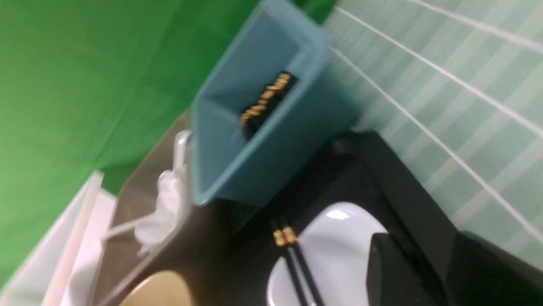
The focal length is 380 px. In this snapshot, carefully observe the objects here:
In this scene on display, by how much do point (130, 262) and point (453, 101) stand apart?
49.9 cm

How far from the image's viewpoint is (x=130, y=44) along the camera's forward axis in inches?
23.65

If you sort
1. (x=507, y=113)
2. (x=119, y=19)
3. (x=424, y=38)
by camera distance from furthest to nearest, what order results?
(x=119, y=19), (x=424, y=38), (x=507, y=113)

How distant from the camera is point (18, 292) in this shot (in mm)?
809

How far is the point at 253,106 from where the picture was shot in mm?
608

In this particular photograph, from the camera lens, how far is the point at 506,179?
0.914 feet

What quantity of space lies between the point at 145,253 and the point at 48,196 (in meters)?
0.278

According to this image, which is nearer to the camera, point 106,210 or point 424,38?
point 424,38

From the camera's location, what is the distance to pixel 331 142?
0.422m

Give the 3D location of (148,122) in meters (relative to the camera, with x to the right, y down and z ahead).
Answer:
(-0.233, -0.067, 0.686)

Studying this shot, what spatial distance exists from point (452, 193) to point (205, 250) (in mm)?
308

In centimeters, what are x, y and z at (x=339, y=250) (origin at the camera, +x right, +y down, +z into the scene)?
(5.1, 7.8, 33.3)

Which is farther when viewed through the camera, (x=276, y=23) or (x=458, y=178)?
(x=276, y=23)

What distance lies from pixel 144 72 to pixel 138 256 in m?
0.295

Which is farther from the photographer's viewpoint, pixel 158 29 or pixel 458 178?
pixel 158 29

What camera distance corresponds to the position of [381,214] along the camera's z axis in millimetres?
343

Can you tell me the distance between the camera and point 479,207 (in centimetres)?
28.4

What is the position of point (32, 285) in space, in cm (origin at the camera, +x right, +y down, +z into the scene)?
(-53.6, 27.1, 83.6)

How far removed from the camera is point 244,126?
603mm

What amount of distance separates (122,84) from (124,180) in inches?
7.74

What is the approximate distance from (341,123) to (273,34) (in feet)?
0.842

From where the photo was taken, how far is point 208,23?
60.0cm

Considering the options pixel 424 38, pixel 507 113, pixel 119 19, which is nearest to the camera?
pixel 507 113
